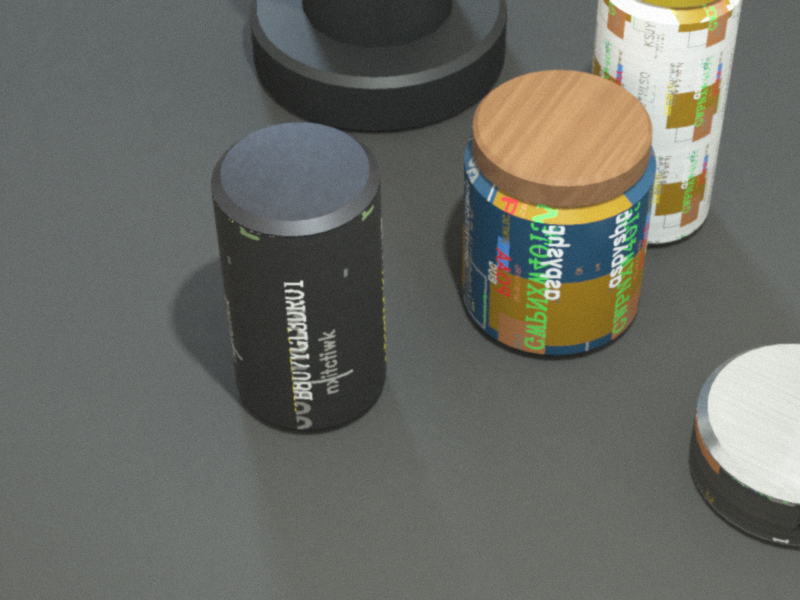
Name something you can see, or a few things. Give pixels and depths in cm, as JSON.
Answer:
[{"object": "can", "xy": [302, 273], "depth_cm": 64.2}]

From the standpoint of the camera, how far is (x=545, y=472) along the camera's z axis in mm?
697

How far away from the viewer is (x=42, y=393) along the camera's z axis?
73.1cm

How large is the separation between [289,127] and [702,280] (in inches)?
8.74

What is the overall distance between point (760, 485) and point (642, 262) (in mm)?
124

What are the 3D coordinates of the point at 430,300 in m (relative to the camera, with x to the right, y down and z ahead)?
(0.014, 0.000, 0.768)

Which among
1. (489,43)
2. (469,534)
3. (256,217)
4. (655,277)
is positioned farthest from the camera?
(489,43)

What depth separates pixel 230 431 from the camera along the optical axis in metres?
0.715

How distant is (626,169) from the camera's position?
674mm

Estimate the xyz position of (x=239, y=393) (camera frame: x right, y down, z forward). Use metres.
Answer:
(-0.069, 0.040, 0.722)

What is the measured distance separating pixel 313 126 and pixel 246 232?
0.195 ft

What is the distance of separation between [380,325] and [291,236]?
83 mm

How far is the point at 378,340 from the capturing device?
2.292ft

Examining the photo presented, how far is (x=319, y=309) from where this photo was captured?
0.657 metres

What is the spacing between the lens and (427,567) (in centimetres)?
66.4

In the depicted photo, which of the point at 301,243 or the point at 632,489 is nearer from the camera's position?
the point at 301,243

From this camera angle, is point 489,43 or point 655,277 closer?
point 655,277

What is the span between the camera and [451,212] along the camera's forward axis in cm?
80.9
